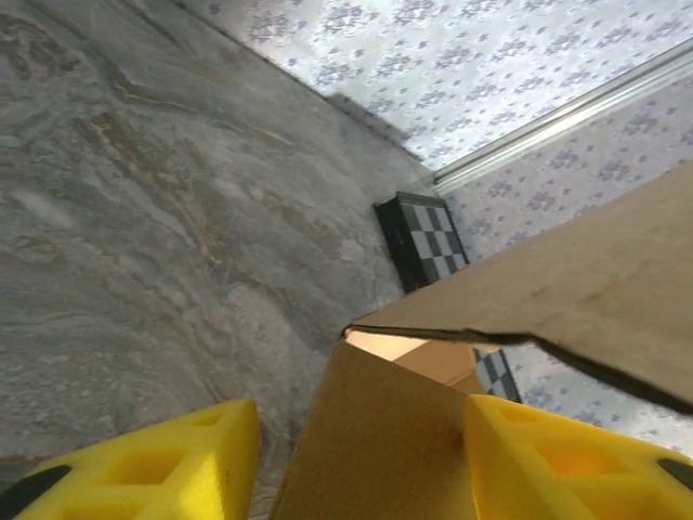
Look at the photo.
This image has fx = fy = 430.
[request] Determine the lateral and vertical displacement of the end effector required to align it with the box at (x=360, y=452) in the gripper frame. (Unit: m) Number only. Use signs: + is left and up.
[reply] (-0.001, -0.006)
